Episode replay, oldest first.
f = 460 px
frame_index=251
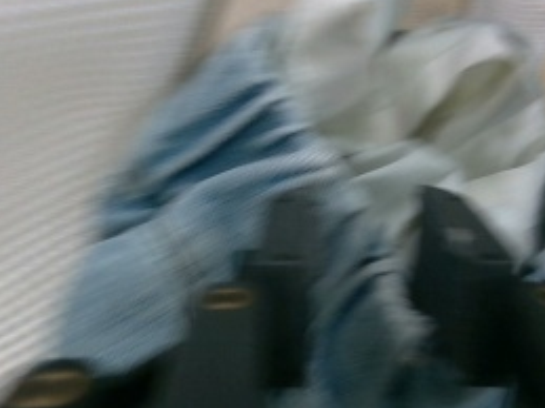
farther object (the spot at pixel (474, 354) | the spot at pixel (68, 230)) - The spot at pixel (68, 230).
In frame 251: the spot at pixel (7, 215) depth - 179 mm.
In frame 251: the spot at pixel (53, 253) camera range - 178 mm.
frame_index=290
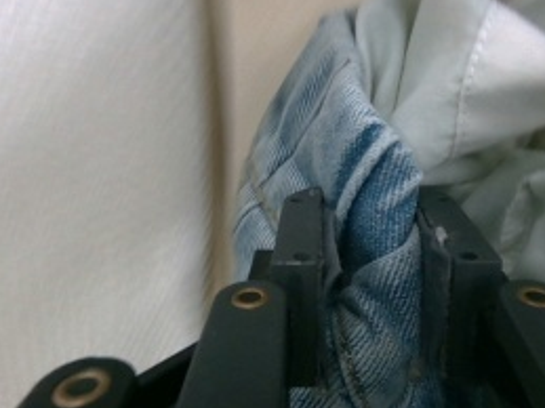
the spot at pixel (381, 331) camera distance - 81 mm.
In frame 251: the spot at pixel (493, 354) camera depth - 67 mm.
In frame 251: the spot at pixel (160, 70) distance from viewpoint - 222 mm.
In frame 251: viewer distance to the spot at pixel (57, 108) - 198 mm.
